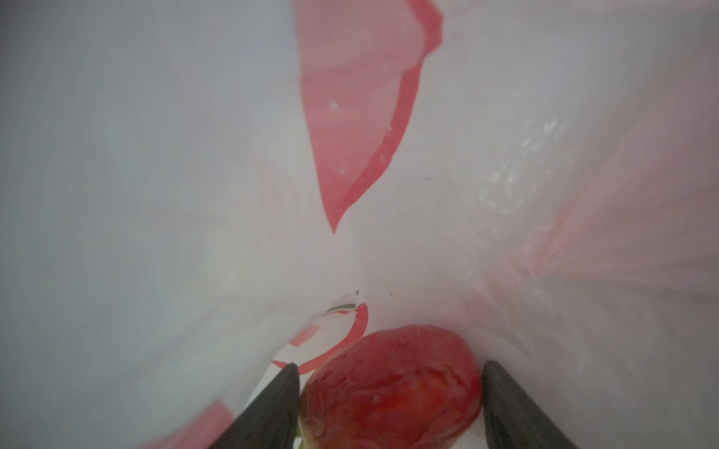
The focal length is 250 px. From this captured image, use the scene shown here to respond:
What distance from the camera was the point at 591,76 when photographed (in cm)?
7.6

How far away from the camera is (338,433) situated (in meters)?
0.074

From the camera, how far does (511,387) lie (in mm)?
77

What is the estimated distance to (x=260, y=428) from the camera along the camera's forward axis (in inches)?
2.57

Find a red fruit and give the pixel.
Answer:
(388, 392)

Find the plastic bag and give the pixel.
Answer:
(175, 195)

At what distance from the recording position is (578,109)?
0.078m

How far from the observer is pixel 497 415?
78 millimetres

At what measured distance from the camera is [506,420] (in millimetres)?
74

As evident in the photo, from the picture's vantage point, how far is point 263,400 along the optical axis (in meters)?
0.075
